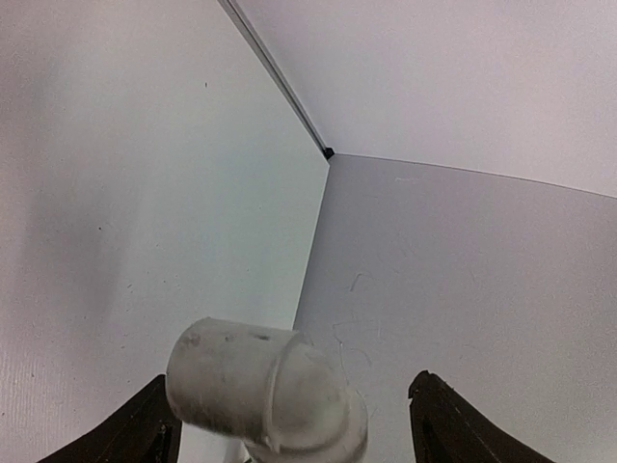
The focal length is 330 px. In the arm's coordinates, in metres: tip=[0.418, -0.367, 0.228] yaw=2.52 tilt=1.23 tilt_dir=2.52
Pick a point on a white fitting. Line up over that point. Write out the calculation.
White fitting: pixel (255, 385)
Spot straight below the gripper: (3, 258)
Error right in the picture ≈ -0.020 m (measured parallel to the ground, though from here the point appears right of the landing spot)
Error up in the picture ≈ 0.026 m (measured parallel to the ground, though from here the point appears below the landing spot)
Picture right, in the arm's axes = (cos(yaw), sin(yaw)) = (cos(2.52), sin(2.52)) = (-0.813, 0.582)
Picture up, in the arm's axes = (-sin(yaw), cos(yaw)) = (-0.582, -0.813)
Move = error right · picture right + error up · picture up = -0.020 · (-0.813, 0.582) + 0.026 · (-0.582, -0.813) = (0.001, -0.033) m
New position = tip + move = (0.418, -0.367) + (0.001, -0.033) = (0.419, -0.400) m
Length of the move = √(0.001² + (-0.033)²) = 0.033 m
Lined up already (within 0.02 m)? 0.033 ≥ 0.02, so no
